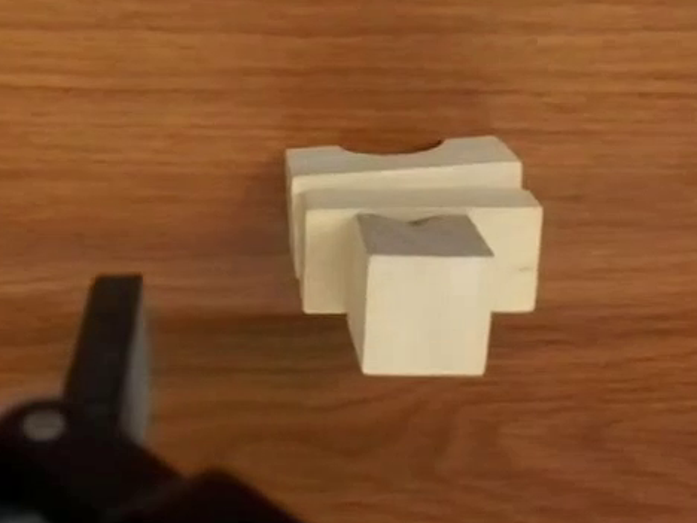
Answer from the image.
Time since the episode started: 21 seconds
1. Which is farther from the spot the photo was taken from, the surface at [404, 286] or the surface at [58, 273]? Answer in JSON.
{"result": "surface at [58, 273]"}
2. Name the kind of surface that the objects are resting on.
A brown wood-grain surface
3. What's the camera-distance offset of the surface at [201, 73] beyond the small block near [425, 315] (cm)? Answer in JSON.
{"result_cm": 4.5}
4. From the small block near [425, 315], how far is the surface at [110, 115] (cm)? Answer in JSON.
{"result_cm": 11.3}
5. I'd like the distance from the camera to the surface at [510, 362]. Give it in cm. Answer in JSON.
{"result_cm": 35.2}
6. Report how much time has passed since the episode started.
21 seconds have passed since the episode started.
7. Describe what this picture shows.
Several pale wooden blocks, at least one with a curved notch, are stacked on a brown wood-grain surface, with part of a dark gripper at the lower left.
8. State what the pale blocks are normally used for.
Building or stacking, as toys
